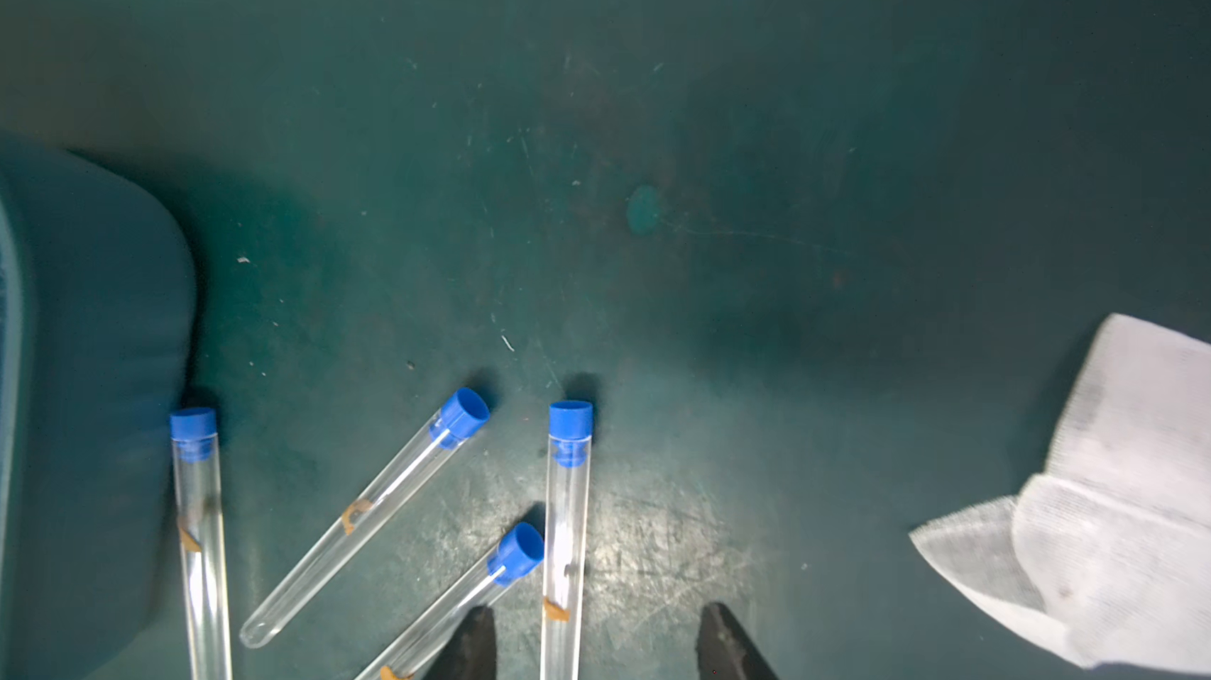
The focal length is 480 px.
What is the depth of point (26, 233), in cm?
14.6
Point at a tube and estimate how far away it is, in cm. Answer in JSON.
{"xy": [462, 414], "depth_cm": 18.0}
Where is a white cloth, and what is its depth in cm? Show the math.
Location: (1110, 564)
Opposite edges: (1078, 664), (1101, 326)
Span in pixels = √((1101 − 1078)² + (664 − 326)²) = 339 px
True span ≈ 9.7 cm
Depth = focal length × true span ÷ span in pixels = 480 × 9.7 ÷ 339 = 13.7 cm
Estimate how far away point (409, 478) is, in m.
0.20
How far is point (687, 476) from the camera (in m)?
0.17
